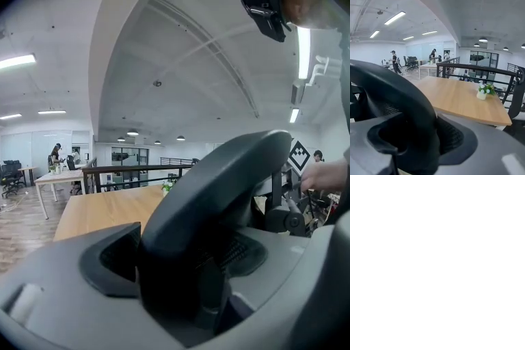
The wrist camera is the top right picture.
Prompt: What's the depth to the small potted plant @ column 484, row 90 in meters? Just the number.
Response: 0.67

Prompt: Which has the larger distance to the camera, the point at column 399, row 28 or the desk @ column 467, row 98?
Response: point at column 399, row 28

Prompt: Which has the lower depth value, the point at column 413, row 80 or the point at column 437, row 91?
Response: point at column 437, row 91

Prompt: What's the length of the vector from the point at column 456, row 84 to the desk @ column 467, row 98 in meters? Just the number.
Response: 0.36

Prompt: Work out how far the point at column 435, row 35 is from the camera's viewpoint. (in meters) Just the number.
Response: 4.80

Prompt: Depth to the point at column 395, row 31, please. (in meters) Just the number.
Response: 3.92

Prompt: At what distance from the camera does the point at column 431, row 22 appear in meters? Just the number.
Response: 3.76

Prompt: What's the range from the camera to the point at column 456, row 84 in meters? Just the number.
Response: 1.09

